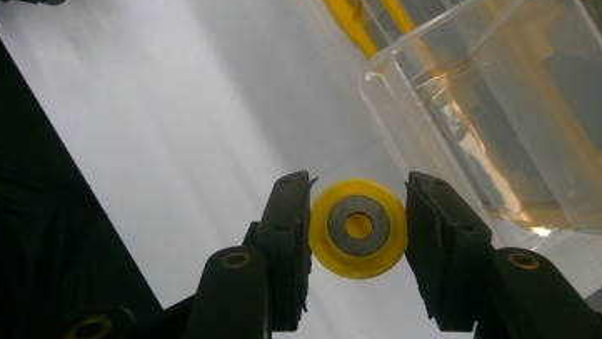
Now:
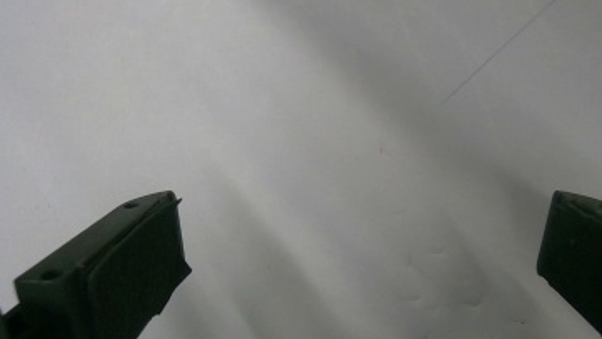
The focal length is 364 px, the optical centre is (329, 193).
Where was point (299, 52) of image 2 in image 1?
[268, 149]
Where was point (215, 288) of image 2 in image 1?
[229, 222]
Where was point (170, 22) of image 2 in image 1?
[224, 124]
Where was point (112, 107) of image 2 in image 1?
[201, 155]
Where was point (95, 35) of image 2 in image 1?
[196, 123]
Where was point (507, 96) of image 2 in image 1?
[331, 182]
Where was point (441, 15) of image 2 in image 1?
[319, 146]
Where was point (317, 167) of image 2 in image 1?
[266, 192]
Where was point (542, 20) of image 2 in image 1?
[352, 157]
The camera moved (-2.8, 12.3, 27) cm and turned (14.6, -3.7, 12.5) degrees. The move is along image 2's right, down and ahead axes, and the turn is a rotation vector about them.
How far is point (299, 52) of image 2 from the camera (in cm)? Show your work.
In image 1: (268, 149)
Lens distortion: small
With the camera's turn undone = (268, 149) rotated by (-14.6, 3.7, -12.5) degrees = (294, 253)
Parallax in y = 253 - 52 = 201 px
Pixels from centre = 253 - 193 = 60 px
Depth = (focal length × move down - pixels from centre × move ahead) / parallax = (364 × 12.3 - 60 × 27) / 201 = (4477.2 - 1620) / 201 = 2857.2 / 201 = 14.2 cm
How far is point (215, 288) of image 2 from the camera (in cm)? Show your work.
In image 1: (229, 222)
Lens distortion: small
With the camera's turn undone = (229, 222) rotated by (-14.6, 3.7, -12.5) degrees = (268, 337)
Parallax in x = 268 - 215 = 53 px
Pixels from centre = 268 - 329 = -61 px
Depth = (focal length × move right - pixels from centre × move ahead) / parallax = (364 × (-2.8) - (-61) × 27) / 53 = (-1019.2 - (-1647)) / 53 = 627.8 / 53 = 11.8 cm
